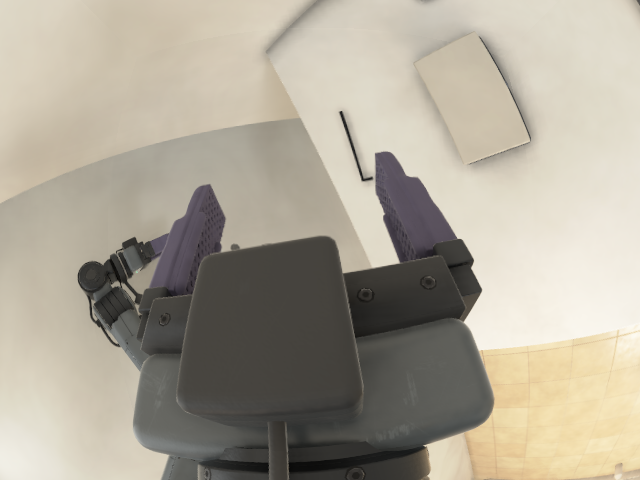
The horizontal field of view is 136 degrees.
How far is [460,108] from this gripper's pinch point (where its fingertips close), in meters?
0.24

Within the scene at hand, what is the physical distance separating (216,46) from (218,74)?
9.1 centimetres

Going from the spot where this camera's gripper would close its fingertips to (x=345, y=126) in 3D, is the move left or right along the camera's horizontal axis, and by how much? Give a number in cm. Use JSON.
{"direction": "right", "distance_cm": 5.6}

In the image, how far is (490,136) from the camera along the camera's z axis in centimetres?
24.9

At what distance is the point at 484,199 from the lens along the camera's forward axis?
32.7 centimetres

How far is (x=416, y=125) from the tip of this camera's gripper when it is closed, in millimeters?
277

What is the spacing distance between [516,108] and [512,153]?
7.8 cm

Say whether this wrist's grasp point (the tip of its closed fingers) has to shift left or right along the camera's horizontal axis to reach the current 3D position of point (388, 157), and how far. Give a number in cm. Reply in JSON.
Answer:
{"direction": "right", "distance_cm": 5.1}

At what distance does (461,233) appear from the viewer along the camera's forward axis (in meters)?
0.37

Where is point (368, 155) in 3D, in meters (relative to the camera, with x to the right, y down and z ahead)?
(0.077, -0.134, 0.412)

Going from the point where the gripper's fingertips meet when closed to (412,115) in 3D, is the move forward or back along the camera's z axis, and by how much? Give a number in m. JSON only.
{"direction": "forward", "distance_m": 0.187}

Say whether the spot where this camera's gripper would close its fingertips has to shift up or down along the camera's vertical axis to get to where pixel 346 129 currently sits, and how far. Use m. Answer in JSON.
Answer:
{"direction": "up", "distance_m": 0.146}

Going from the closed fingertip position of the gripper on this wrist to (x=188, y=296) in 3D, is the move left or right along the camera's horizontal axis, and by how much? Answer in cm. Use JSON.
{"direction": "left", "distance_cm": 2.7}

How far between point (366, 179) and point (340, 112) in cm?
11.8

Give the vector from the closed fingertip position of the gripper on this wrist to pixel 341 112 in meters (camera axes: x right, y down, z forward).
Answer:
(0.049, -0.173, 0.246)

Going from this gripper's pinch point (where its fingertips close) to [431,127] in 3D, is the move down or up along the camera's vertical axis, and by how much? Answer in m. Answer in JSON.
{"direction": "up", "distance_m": 0.126}

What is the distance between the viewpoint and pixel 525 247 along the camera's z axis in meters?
0.31

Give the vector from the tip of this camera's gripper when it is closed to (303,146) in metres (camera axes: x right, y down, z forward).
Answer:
(-0.057, -0.376, 0.975)

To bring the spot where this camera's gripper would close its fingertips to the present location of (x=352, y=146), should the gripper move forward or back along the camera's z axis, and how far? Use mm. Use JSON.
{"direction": "forward", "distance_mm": 261}

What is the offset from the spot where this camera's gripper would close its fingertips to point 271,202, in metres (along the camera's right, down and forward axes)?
(-0.157, -0.102, 0.790)
